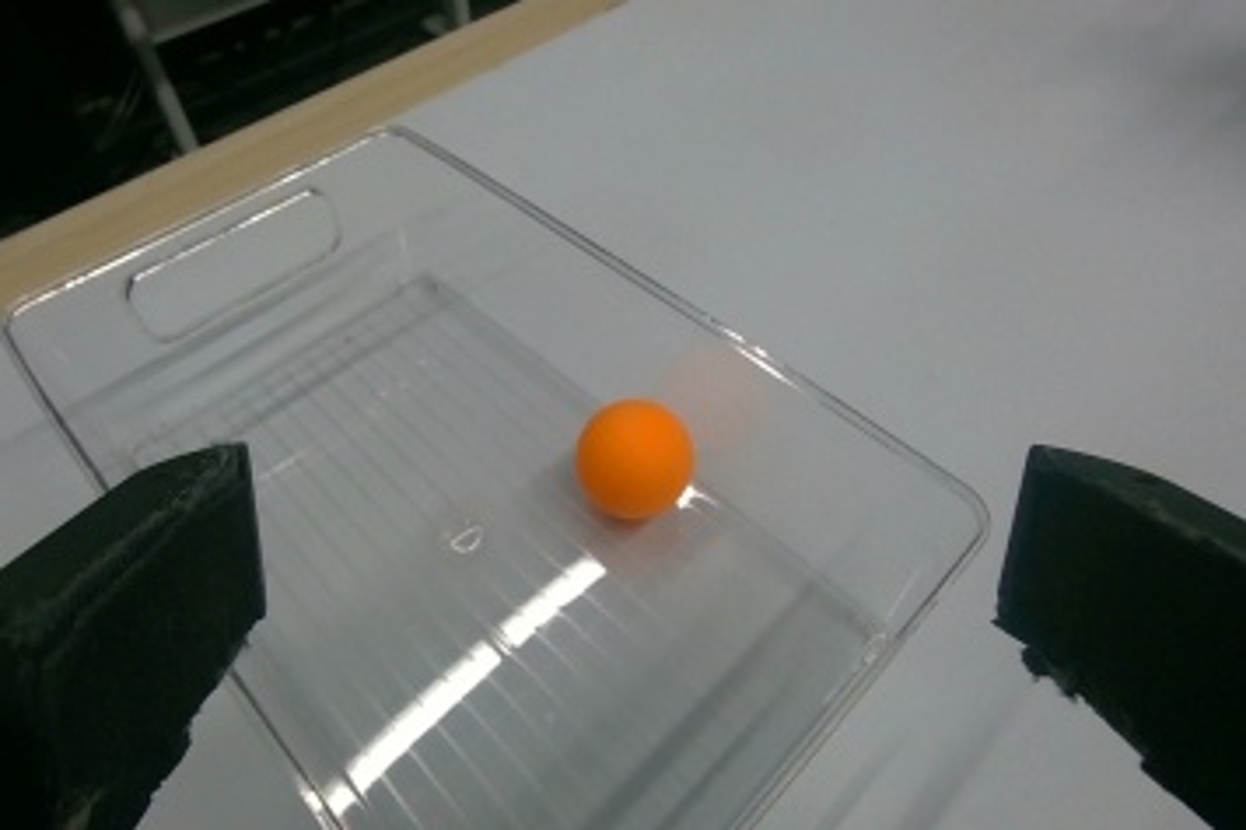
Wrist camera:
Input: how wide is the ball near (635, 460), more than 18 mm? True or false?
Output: True
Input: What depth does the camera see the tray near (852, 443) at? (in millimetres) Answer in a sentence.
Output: In camera coordinates, the tray near (852, 443) has a depth of 294 mm.
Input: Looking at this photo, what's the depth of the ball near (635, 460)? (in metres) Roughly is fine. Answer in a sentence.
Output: Relative to the camera, the ball near (635, 460) sits at a depth of 0.25 m.
